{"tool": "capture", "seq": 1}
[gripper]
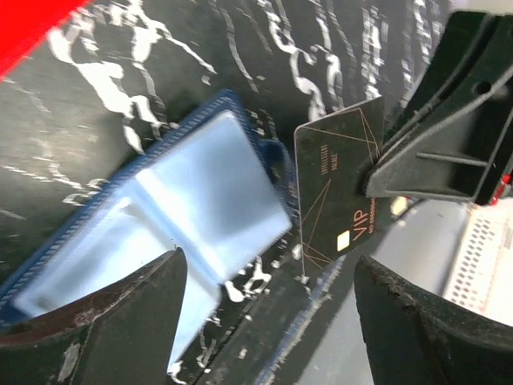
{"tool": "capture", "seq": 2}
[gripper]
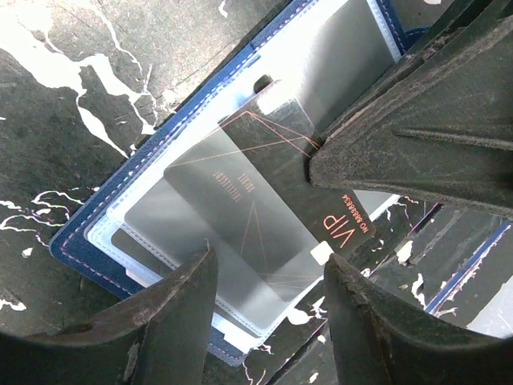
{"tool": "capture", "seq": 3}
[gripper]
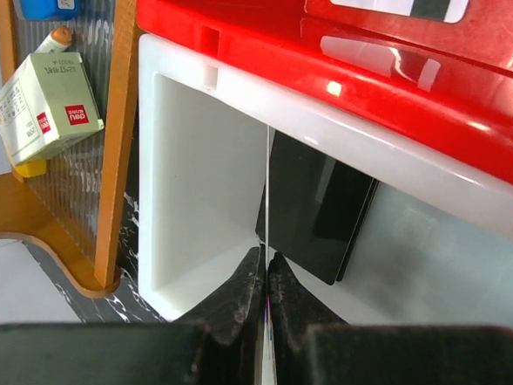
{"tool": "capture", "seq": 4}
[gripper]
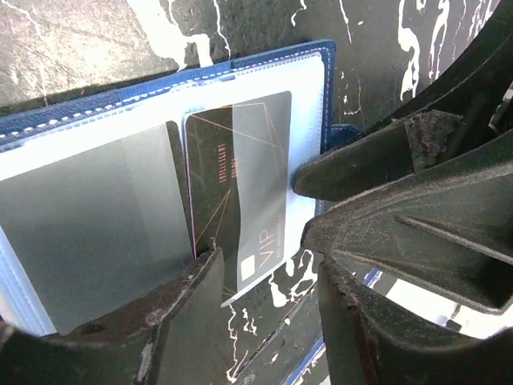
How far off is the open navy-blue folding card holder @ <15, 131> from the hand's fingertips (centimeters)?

~9.2cm.

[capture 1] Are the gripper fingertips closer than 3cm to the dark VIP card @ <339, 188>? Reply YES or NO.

NO.

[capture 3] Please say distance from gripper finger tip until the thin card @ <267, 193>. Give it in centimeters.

~6.0cm.

